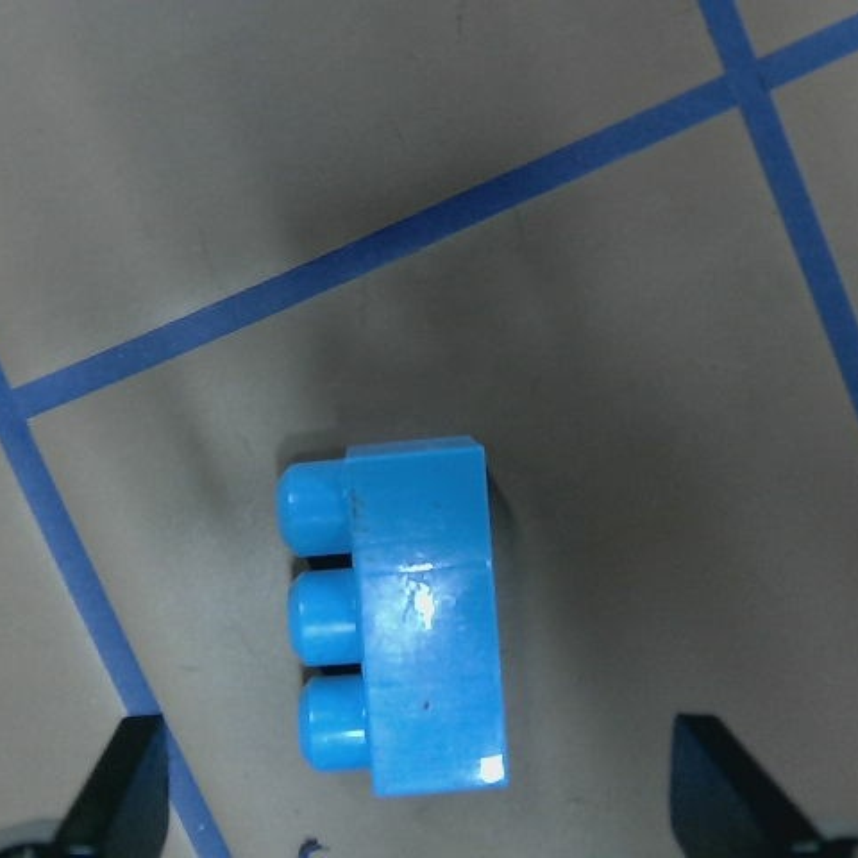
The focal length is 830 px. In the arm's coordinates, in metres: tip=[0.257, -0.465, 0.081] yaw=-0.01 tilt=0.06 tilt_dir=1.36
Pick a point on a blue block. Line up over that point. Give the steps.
Blue block: at (404, 615)
Spot straight below the gripper: (406, 634)
Error right in the image ≈ 0.000 m
Error up in the image ≈ 0.005 m
Image right, in the arm's axes = (cos(yaw), sin(yaw)) = (cos(-0.01), sin(-0.01)) = (1.000, -0.010)
Image up, in the arm's axes = (-sin(yaw), cos(yaw)) = (0.010, 1.000)
Move = error right * image right + error up * image up = 0.000 * (1.000, -0.010) + 0.005 * (0.010, 1.000) = (0.000, 0.005) m
New position = tip + move = (0.257, -0.465) + (0.000, 0.005) = (0.257, -0.460) m
Length of the move = sqrt(0.000^2 + 0.005^2) = 0.005 m
Lined up before the move (within 0.02 m)? 0.005 < 0.02, so yes
